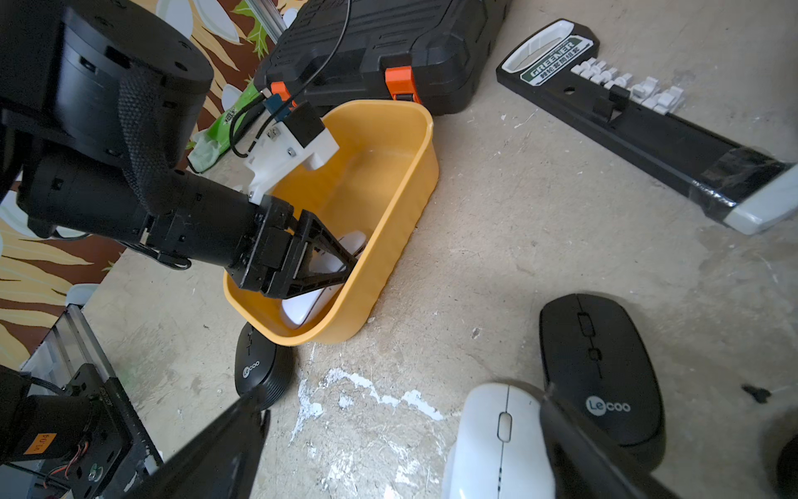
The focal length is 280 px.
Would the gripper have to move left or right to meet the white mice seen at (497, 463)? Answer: Right
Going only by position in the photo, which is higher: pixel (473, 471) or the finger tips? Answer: The finger tips
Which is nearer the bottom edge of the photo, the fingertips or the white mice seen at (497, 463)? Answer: The white mice seen at (497, 463)
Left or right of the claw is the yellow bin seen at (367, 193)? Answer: Left
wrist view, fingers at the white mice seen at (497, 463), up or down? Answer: Down
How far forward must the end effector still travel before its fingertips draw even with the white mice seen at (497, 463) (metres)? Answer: 0.036 meters
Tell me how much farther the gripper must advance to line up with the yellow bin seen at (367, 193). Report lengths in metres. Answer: 0.273 meters
